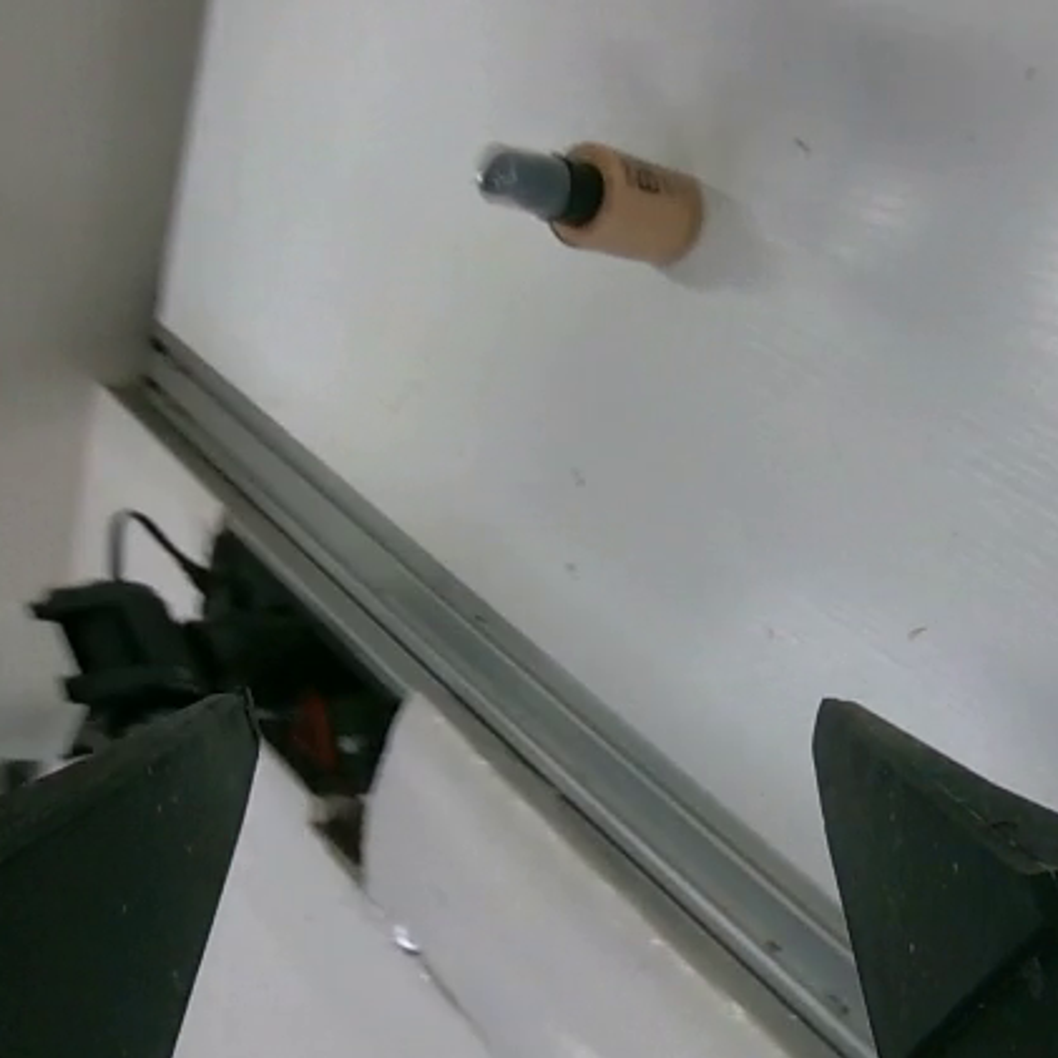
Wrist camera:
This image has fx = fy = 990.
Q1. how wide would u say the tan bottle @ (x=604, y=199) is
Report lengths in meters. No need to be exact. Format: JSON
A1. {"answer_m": 0.03}

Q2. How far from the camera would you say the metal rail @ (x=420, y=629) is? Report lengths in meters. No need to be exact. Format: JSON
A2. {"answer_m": 0.53}

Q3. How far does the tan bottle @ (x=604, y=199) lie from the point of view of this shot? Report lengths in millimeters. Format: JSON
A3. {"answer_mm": 346}

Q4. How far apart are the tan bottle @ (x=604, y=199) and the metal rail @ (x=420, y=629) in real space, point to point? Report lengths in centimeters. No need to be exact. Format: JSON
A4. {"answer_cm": 26}

